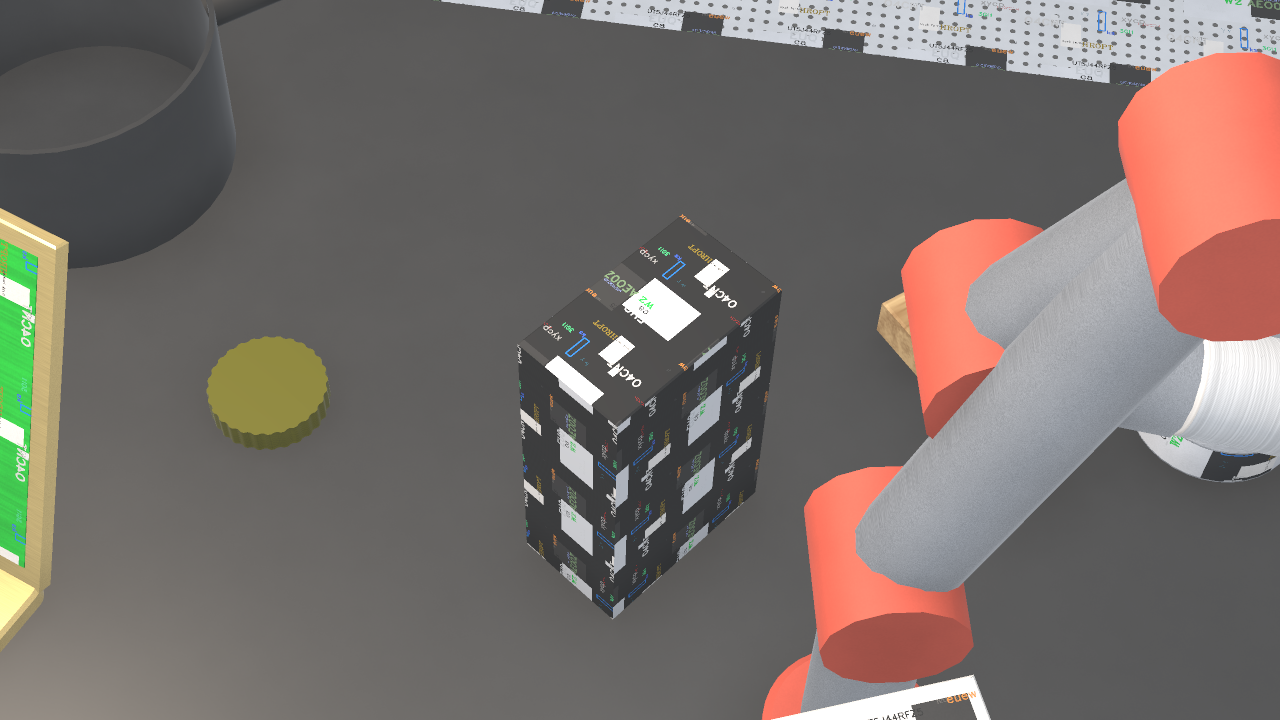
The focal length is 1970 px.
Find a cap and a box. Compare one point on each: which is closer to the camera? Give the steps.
Cap: at (268, 393), depth ≈ 99.6 cm
Box: at (645, 412), depth ≈ 81.8 cm
Compare the depths: 81.8 < 99.6
Closer to the camera: box
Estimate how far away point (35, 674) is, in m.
0.918
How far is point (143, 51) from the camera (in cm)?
114.5
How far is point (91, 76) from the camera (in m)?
1.133
